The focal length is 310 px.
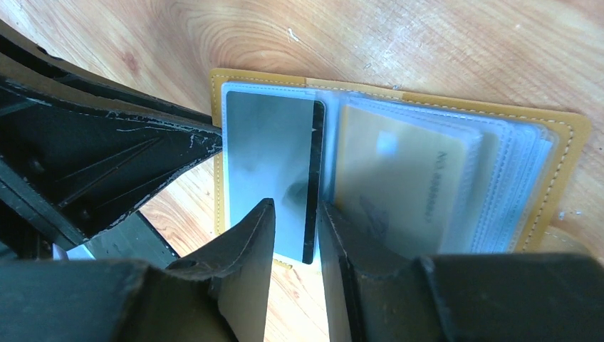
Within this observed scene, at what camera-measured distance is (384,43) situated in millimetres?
120

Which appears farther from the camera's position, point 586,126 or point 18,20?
point 18,20

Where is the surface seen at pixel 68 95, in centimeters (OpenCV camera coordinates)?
(-8.2, -2.6, 10.8)

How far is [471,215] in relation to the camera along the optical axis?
0.391 feet

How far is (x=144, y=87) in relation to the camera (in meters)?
0.202

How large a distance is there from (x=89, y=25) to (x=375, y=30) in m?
0.204

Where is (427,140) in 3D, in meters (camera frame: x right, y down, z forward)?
(0.049, -0.011, 0.116)

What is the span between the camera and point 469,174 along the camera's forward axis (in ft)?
0.370

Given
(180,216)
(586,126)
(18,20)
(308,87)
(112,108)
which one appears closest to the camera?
(586,126)

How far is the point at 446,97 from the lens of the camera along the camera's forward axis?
0.115m

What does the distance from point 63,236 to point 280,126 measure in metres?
0.104

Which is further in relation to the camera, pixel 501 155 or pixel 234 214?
pixel 234 214

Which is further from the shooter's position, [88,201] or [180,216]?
[180,216]

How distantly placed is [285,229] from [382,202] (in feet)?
0.187

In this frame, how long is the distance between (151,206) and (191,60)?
13.1 cm

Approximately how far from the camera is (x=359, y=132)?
0.427 feet

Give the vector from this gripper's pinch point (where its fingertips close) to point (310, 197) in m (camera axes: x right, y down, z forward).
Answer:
(0.012, -0.004, 0.002)

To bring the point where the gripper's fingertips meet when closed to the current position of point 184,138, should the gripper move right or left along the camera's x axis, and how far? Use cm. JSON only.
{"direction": "left", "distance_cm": 5.0}

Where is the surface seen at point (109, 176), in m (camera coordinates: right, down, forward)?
(-0.084, 0.003, 0.134)

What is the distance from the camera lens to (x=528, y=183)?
109 millimetres

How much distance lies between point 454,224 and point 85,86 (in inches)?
6.43

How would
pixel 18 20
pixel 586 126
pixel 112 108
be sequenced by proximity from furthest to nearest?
pixel 18 20 > pixel 112 108 > pixel 586 126

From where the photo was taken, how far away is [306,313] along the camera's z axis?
0.639 ft

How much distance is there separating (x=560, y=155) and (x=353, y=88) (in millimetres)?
78

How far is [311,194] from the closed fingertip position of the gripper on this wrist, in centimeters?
1.4

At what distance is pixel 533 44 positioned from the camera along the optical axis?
9.7cm

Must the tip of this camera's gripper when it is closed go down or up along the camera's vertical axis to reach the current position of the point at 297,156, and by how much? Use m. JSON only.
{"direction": "up", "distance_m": 0.024}
